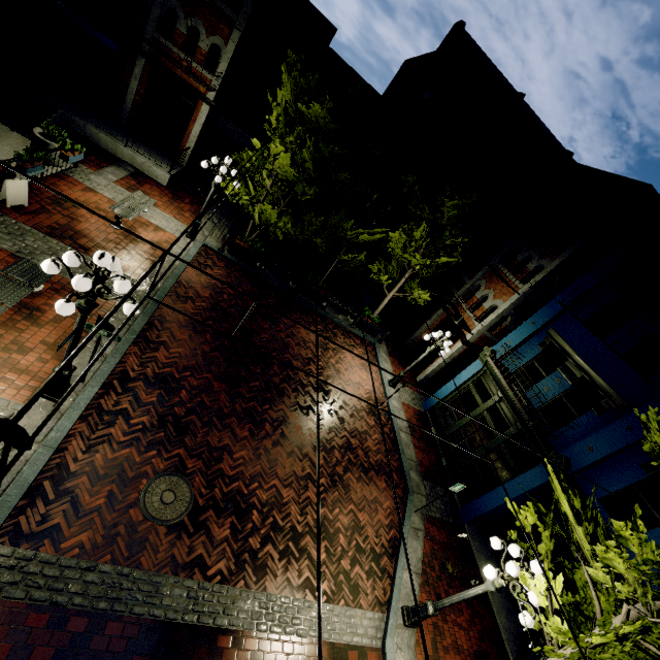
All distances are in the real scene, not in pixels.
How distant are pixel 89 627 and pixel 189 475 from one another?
2723mm

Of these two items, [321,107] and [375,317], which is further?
[375,317]

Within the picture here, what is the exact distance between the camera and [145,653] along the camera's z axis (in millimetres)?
5117

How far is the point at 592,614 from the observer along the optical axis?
6.45m

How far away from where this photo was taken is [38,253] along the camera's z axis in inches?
347

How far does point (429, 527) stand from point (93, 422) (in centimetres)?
995

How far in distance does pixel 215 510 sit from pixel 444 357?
507 inches

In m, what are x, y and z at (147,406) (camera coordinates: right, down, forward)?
(-4.33, 1.83, 7.86)

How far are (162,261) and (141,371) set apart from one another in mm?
6542

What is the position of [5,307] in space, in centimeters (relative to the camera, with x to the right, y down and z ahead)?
(-662, -45, 673)

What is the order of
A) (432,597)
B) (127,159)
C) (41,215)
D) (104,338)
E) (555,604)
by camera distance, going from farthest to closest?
(127,159)
(41,215)
(432,597)
(104,338)
(555,604)

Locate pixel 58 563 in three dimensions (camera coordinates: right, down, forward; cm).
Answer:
(-429, 369, 521)

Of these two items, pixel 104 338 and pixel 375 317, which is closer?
pixel 104 338

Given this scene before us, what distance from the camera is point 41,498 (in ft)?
18.5

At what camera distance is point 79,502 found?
5891mm

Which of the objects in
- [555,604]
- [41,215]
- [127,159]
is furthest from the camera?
[127,159]

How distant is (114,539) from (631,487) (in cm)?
1216

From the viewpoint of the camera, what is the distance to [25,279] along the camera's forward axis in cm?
745

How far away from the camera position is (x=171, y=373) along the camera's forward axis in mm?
8875

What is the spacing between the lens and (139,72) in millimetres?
14883

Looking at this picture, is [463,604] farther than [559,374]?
No

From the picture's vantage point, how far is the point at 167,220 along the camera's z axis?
13.7 metres

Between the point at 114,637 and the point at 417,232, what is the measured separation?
14718 mm
